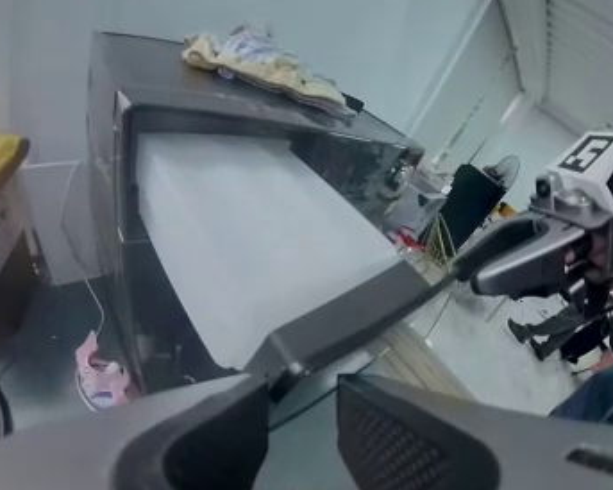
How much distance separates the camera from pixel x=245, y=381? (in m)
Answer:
0.088
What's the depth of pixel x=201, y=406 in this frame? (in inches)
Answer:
2.6
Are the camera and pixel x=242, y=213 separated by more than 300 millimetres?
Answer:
No
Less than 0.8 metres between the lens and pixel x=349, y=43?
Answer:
No
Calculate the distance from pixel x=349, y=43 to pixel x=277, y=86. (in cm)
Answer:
103.4
